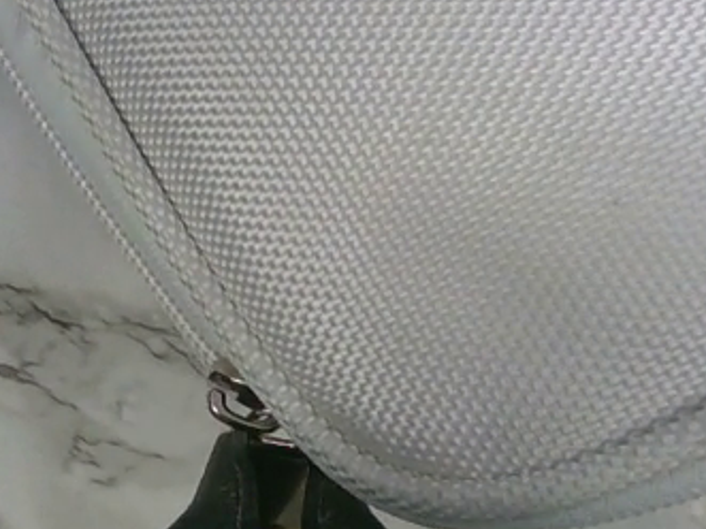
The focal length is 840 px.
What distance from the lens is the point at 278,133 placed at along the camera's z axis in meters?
0.103

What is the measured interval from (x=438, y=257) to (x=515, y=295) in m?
0.010

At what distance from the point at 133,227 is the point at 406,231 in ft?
0.116

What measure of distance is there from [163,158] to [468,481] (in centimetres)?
5.7

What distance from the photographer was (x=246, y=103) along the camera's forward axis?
0.339 ft

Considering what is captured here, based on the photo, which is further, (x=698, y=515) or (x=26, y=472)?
(x=26, y=472)

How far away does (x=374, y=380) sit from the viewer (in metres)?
0.106

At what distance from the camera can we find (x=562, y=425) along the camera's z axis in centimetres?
10.1

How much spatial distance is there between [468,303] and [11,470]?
0.594 ft

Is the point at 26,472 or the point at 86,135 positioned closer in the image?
the point at 86,135

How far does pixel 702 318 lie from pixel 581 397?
1.6cm

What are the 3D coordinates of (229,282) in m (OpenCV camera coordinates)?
(-0.016, 0.002, 0.107)

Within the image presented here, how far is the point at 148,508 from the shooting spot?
0.738ft

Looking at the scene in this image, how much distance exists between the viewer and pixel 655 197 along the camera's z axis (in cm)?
9.4

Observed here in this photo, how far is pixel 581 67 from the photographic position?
0.311ft

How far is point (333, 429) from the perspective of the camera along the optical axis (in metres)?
0.111

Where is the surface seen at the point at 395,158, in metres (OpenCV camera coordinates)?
(0.005, -0.012, 0.100)

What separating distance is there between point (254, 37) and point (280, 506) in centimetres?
5.9

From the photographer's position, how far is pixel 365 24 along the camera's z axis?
99mm

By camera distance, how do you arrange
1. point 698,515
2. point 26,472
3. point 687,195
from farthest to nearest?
point 26,472, point 698,515, point 687,195

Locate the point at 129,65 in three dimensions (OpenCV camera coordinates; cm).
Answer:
(-2.8, -2.5, 10.8)

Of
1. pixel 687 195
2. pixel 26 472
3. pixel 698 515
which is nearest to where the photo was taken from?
pixel 687 195

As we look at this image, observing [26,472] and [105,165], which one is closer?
[105,165]
